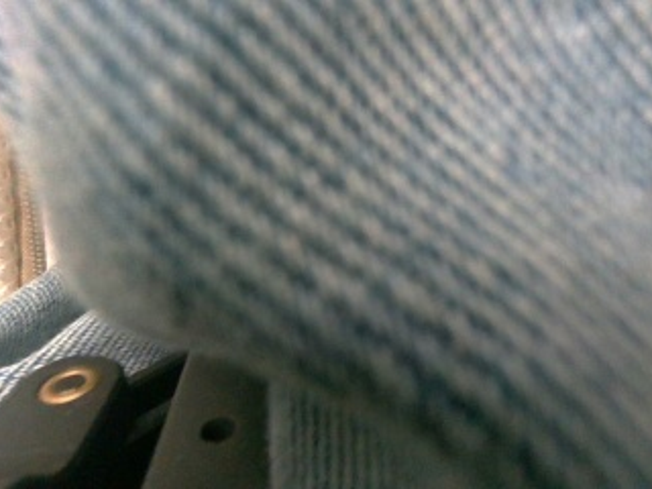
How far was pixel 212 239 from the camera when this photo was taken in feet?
0.185

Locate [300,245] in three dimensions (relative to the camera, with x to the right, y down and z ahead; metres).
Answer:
(-0.003, 0.000, 0.056)

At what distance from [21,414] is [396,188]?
0.198ft

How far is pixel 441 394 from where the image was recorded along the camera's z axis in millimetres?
54

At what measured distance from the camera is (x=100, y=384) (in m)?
0.069

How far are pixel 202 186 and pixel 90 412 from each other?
0.119 feet

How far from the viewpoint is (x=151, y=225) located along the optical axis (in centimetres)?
5.8

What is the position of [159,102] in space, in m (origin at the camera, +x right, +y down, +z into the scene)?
(-0.021, -0.018, 0.057)

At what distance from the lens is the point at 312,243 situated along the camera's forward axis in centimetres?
5.6

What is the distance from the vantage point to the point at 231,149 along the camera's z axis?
57 mm

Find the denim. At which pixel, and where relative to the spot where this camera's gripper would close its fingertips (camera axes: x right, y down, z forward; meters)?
(412, 204), offset (-0.006, -0.007, -0.053)

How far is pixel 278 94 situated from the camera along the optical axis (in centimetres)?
5.7

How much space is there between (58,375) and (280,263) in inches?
1.66

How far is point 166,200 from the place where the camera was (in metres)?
0.057
